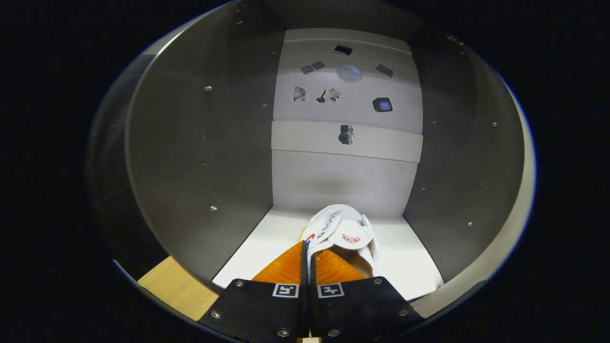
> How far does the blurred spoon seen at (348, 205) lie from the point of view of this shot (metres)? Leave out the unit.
Blurred spoon not found
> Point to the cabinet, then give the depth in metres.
(200, 157), 0.140 m
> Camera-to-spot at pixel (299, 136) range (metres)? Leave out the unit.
0.324
